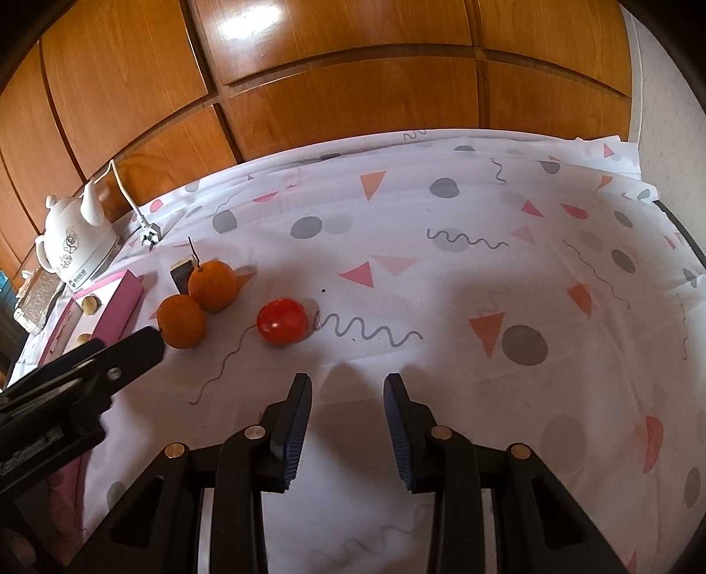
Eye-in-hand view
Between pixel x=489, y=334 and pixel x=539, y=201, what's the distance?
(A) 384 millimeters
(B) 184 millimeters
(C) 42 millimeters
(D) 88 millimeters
(B) 184 millimeters
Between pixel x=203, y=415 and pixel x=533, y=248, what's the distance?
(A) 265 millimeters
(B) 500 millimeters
(A) 265 millimeters
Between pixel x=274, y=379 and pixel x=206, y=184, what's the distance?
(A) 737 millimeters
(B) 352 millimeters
(B) 352 millimeters
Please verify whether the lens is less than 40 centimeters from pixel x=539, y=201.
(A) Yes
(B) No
(A) Yes
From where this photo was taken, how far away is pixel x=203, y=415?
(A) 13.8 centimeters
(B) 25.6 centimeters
(A) 13.8 centimeters
